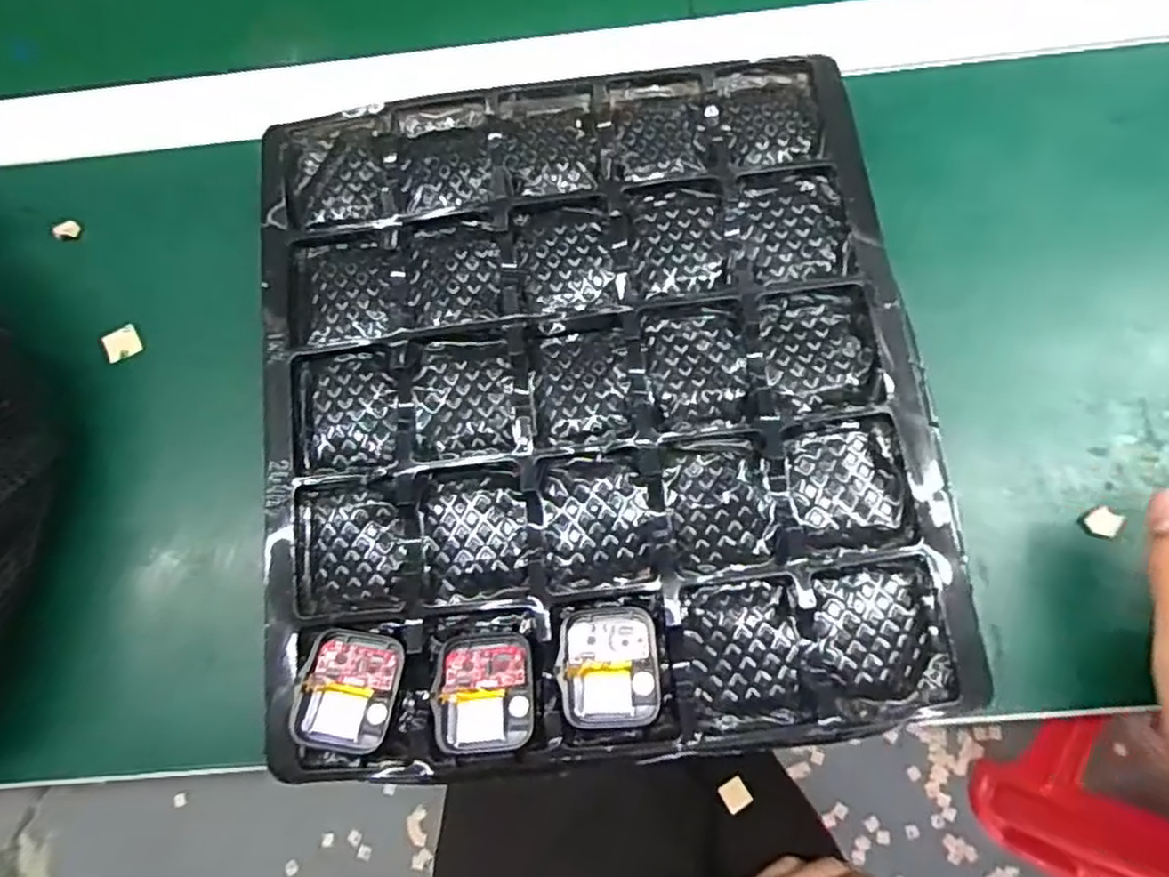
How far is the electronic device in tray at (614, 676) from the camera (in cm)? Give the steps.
Edge pixels: (608, 607), (608, 729)
True size ≈ 4.6 cm
Size in the image = 729 - 607 = 122 px
Focal length ≈ 710 px
Distance = focal length · true size / size in the image = 710 · 4.6 / 122 = 26.8 cm
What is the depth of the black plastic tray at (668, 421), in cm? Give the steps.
Edge pixels: (265, 453), (944, 457)
True size ≈ 28.2 cm
Size in the image = √((944 - 265)² + (457 - 453)²) = 679 px
Distance = focal length · true size / size in the image = 710 · 28.2 / 679 = 29.5 cm
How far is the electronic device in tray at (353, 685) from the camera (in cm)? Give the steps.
Edge pixels: (361, 632), (331, 752)
True size ≈ 4.7 cm
Size in the image = √((361 - 331)² + (752 - 632)²) = 124 px
Distance = focal length · true size / size in the image = 710 · 4.7 / 124 = 26.9 cm
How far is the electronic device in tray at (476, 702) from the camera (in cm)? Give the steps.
Edge pixels: (480, 638), (480, 754)
True size ≈ 4.4 cm
Size in the image = 754 - 638 = 116 px
Distance = focal length · true size / size in the image = 710 · 4.4 / 116 = 26.9 cm
